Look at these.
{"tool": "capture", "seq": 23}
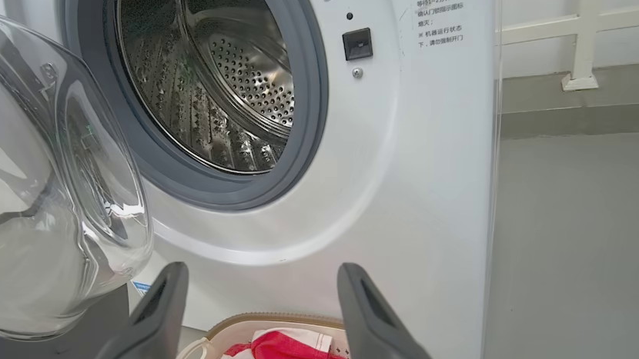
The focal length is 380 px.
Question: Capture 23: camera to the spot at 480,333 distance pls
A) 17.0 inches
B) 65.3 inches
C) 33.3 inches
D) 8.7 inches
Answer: A

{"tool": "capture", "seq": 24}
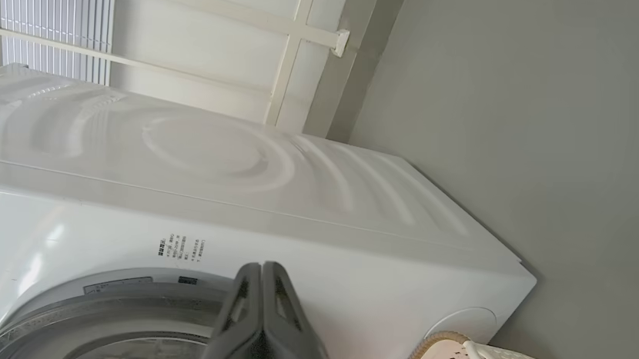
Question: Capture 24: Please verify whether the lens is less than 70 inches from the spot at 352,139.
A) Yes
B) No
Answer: A

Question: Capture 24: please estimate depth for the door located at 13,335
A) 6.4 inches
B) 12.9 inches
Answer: B

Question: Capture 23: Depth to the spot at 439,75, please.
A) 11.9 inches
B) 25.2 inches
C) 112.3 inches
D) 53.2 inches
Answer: A

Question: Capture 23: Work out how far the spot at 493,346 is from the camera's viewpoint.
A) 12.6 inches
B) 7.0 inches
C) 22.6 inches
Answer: C

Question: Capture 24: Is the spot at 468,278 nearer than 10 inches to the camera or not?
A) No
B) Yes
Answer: A

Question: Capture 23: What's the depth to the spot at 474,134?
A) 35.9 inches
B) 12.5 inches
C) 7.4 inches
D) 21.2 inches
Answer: B

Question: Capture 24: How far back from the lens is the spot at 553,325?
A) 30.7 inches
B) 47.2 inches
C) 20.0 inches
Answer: C

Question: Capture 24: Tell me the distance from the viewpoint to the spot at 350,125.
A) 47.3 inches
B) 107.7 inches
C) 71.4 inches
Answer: A

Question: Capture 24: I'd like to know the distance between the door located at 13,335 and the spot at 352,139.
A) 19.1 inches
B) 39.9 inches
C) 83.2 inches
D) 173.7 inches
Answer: B

